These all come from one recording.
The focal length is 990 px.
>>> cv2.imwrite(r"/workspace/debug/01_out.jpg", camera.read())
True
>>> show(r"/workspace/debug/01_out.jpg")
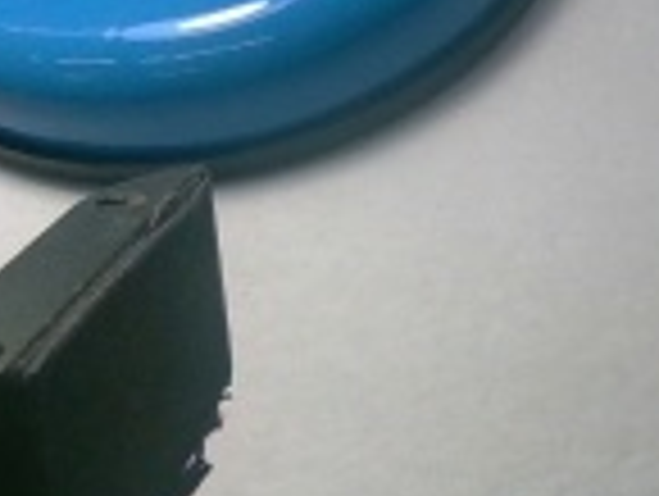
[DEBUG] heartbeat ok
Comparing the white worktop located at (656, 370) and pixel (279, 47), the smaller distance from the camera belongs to the white worktop located at (656, 370).
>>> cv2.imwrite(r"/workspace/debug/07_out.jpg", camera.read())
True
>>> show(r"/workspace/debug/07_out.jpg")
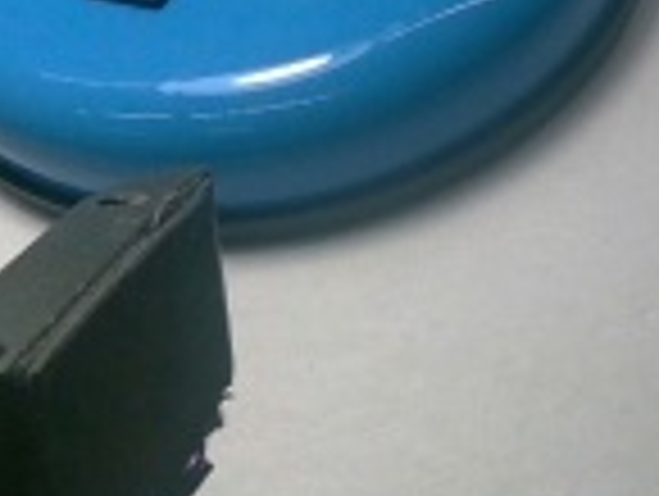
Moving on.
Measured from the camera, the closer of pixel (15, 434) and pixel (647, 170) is pixel (15, 434).
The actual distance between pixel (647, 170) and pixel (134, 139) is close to 3.1 in.
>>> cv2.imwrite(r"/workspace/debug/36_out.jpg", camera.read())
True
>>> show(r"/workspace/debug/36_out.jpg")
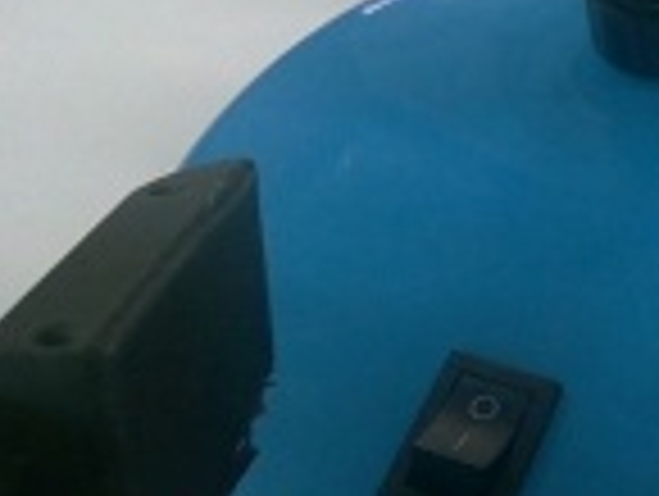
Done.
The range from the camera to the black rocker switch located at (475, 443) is 4.5 in.
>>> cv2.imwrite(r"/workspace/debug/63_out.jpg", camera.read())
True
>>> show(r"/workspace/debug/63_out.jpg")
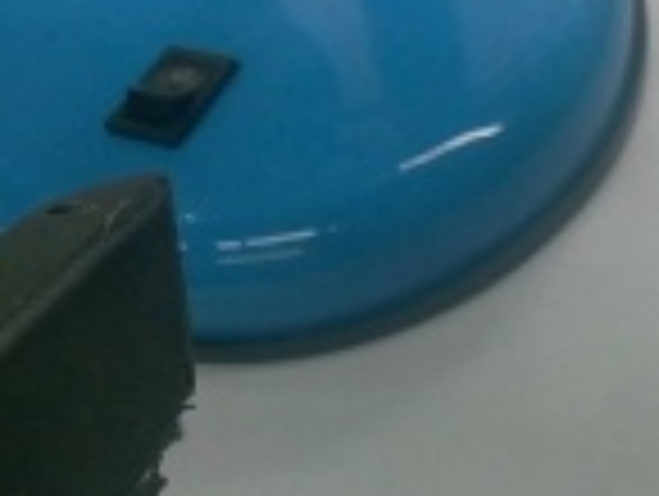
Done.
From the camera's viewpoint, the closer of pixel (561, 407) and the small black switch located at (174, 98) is pixel (561, 407).
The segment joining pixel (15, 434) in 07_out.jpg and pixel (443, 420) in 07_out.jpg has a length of 3.1 in.
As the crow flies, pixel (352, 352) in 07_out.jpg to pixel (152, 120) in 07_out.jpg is 1.8 in.
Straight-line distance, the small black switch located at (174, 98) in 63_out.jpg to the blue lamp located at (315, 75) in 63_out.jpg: 1.0 in.
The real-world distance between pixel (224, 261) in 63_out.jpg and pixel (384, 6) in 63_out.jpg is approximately 2.2 in.
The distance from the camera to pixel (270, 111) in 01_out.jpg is 6.5 in.
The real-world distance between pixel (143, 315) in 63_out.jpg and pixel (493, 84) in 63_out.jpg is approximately 3.6 in.
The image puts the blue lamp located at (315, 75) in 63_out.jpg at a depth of 7.0 in.
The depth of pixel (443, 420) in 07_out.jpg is 5.5 in.
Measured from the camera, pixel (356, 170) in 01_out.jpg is 6.6 in away.
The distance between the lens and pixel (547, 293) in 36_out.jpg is 4.9 in.
